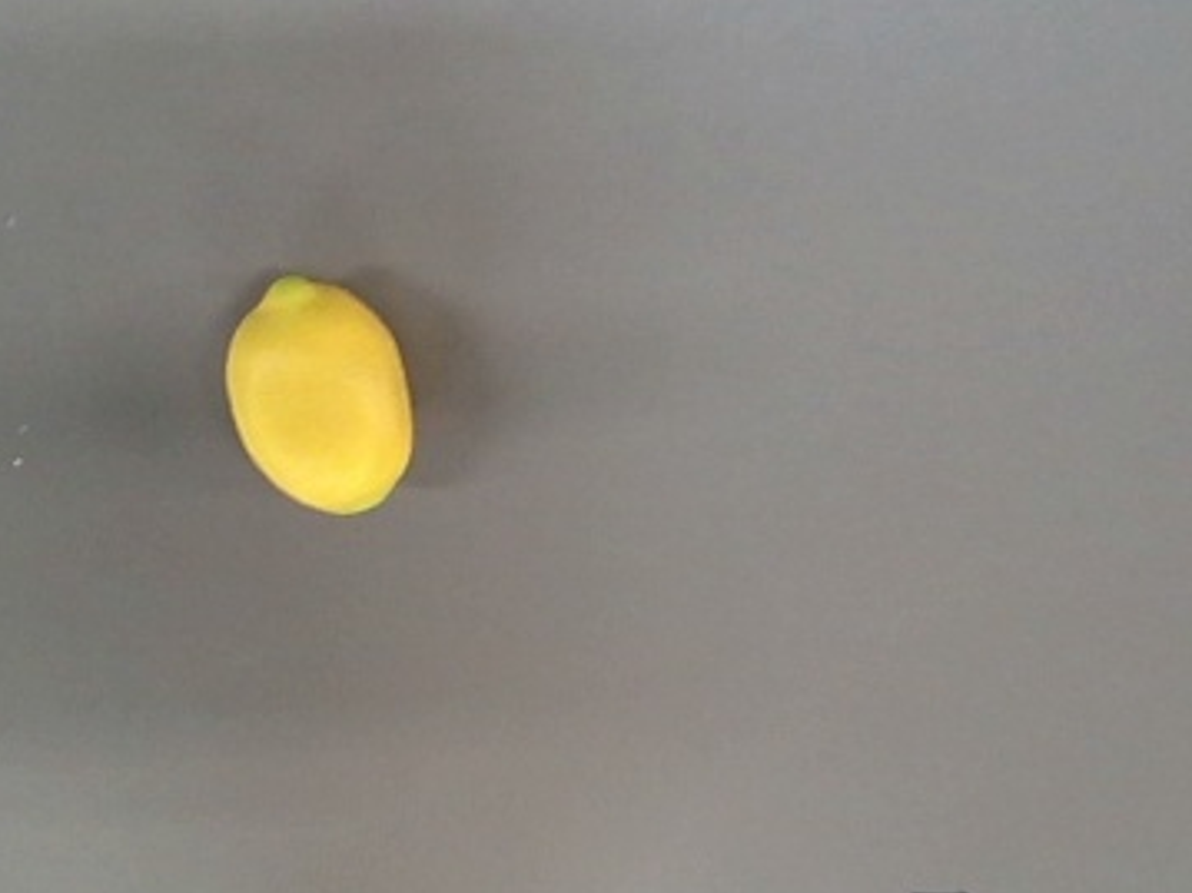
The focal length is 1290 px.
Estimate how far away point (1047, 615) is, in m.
0.553
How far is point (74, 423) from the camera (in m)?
0.512
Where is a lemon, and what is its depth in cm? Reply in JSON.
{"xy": [317, 383], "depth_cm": 45.4}
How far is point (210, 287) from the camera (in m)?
0.492
